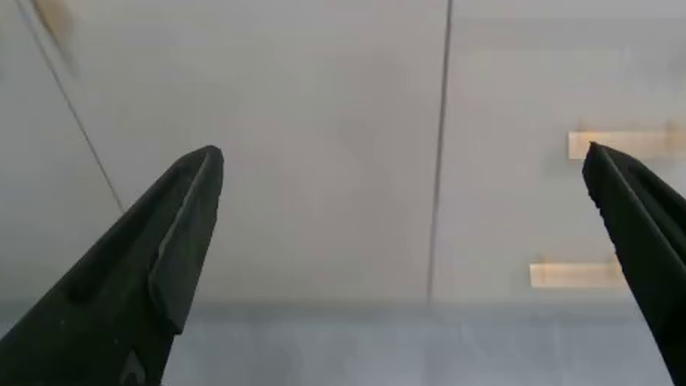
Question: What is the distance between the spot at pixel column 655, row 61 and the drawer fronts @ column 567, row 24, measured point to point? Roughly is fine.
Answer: 4 inches.

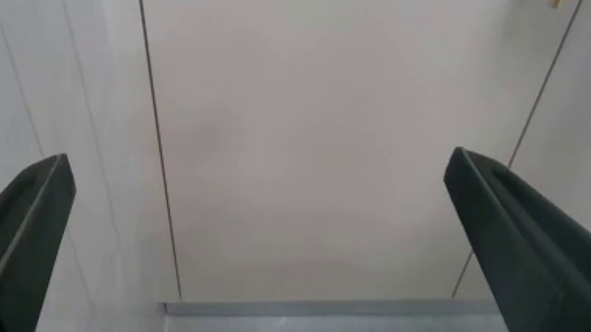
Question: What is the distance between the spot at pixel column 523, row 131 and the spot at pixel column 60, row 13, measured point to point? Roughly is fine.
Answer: 21 inches.

